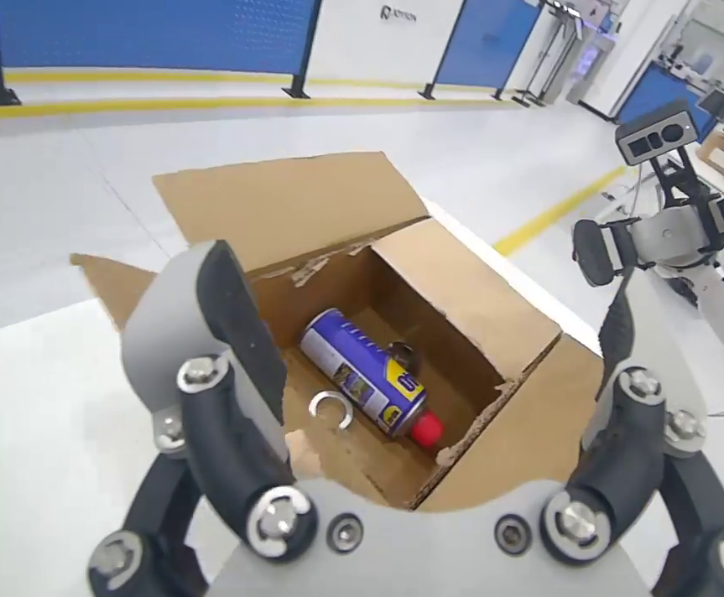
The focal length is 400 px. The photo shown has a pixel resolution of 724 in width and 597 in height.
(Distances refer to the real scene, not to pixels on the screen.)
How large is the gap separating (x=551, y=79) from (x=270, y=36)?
3903 mm

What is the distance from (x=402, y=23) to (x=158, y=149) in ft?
6.446

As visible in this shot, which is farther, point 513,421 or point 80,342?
point 80,342

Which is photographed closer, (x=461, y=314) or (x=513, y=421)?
(x=513, y=421)

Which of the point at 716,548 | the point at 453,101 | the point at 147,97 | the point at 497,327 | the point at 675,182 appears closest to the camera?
the point at 716,548

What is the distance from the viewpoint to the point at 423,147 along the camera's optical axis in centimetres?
275.7

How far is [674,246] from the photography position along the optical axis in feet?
0.965

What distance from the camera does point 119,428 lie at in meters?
0.425

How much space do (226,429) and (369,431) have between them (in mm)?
423

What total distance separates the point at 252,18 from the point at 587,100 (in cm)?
478.7

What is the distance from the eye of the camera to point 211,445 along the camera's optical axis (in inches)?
2.88

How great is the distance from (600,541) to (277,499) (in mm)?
48

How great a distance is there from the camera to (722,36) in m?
4.359

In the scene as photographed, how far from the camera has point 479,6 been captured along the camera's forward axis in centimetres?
293.4

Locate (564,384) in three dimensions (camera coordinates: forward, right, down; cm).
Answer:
(39.1, 20.4, 8.9)

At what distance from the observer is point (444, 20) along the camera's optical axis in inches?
111.99

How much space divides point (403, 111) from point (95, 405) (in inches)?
123.68

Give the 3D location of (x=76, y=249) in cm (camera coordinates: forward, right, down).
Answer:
(132.2, -86.7, -15.2)

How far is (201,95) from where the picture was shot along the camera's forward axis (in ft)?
6.984

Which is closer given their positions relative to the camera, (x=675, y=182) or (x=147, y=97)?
(x=675, y=182)

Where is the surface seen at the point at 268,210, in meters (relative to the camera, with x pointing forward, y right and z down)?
(0.420, -0.095, -0.090)

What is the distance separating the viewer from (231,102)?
2217mm

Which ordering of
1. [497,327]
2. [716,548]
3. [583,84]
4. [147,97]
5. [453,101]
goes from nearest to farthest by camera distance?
[716,548], [497,327], [147,97], [453,101], [583,84]
